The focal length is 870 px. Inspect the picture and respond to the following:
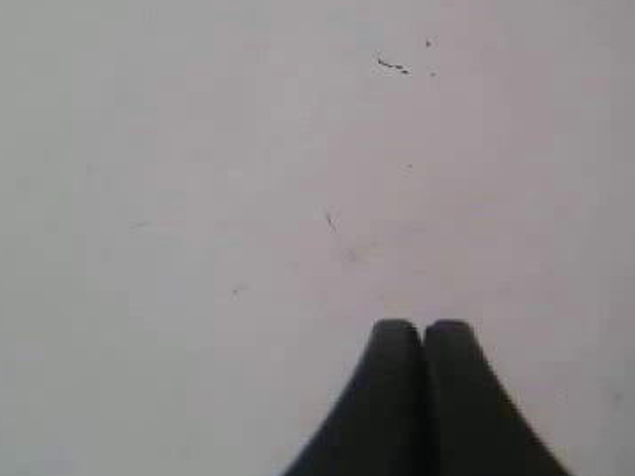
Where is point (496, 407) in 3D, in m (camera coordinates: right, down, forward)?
(0.019, 0.018, 0.092)

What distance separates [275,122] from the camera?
0.30 metres

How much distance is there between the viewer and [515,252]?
249mm

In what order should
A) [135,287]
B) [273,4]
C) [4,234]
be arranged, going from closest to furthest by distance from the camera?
1. [135,287]
2. [4,234]
3. [273,4]

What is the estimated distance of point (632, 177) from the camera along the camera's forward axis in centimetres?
25.5

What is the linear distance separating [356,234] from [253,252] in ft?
0.10

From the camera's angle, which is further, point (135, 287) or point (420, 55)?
point (420, 55)

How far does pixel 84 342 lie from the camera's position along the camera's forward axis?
264 millimetres

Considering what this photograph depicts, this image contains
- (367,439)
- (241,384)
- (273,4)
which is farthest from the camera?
(273,4)

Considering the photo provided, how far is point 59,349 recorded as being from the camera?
0.869 feet

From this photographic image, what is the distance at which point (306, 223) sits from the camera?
27.2 cm

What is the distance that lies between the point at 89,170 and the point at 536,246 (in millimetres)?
154

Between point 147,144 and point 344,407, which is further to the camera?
point 147,144

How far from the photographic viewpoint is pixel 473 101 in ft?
0.94

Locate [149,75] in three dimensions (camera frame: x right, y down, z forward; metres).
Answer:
(-0.062, -0.061, 0.330)

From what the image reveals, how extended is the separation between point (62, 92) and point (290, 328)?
0.14 m

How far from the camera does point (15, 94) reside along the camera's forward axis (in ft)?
1.11

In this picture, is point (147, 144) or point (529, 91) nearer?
point (529, 91)

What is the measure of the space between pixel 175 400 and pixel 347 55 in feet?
0.45

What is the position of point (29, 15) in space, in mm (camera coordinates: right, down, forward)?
(-118, -92, 367)

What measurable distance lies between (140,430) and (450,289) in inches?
3.57

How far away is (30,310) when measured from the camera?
0.28 meters

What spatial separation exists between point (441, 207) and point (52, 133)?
0.15m
